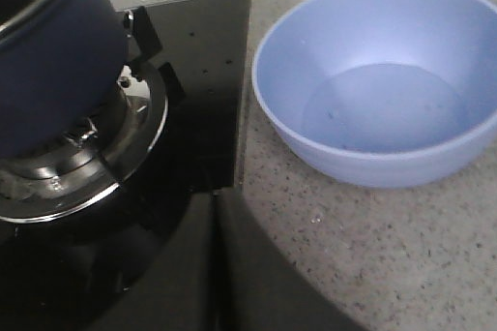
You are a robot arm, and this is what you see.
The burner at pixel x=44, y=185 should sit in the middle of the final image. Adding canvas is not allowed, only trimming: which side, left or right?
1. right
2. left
1. right

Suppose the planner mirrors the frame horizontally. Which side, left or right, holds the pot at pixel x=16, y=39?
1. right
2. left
1. right

